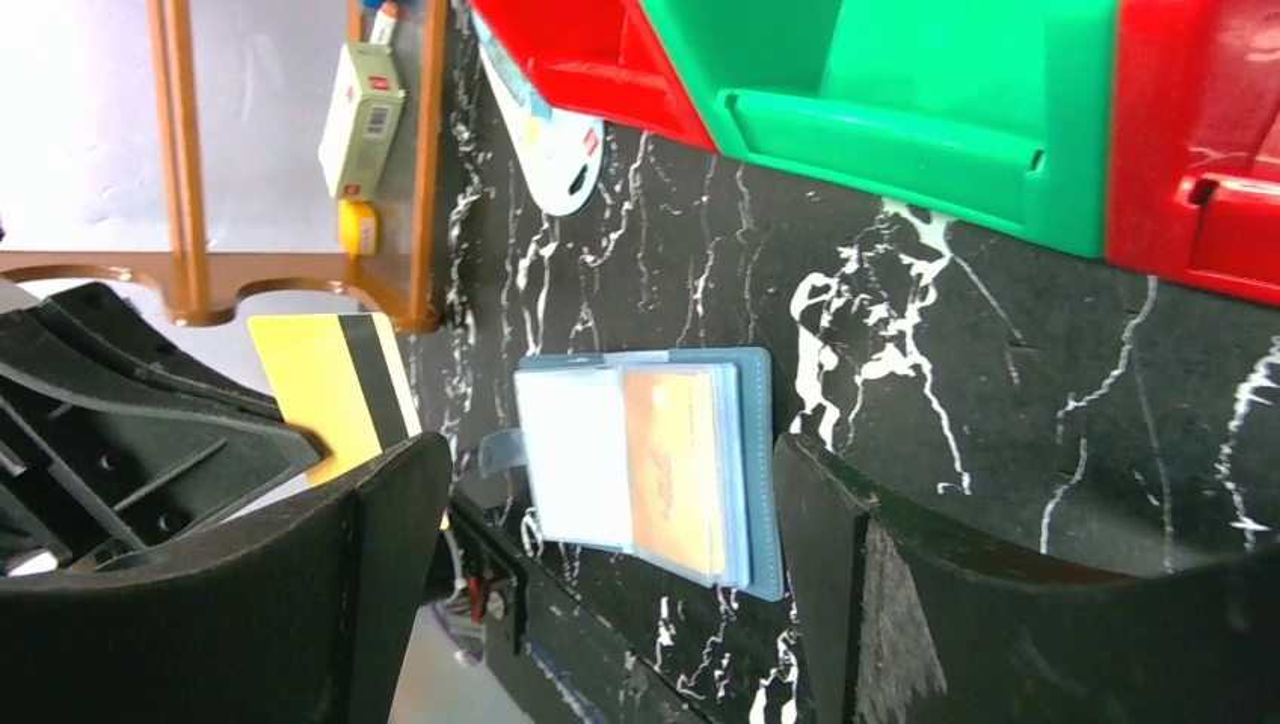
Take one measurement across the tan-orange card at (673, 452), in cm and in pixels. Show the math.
True size ≈ 8.6 cm
Endpoints: (668, 372), (680, 565)
Apparent size = √((680 − 668)² + (565 − 372)²) = 193 px
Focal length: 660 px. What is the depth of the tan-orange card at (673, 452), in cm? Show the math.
Depth = focal length × true size ÷ apparent size = 660 × 8.6 ÷ 193 = 29.4 cm
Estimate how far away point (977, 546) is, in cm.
8.0
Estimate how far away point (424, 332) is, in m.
0.499
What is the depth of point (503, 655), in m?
0.487
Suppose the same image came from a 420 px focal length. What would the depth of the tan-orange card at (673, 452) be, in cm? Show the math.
Depth = focal length × true size ÷ apparent size = 420 × 8.6 ÷ 193 = 18.7 cm
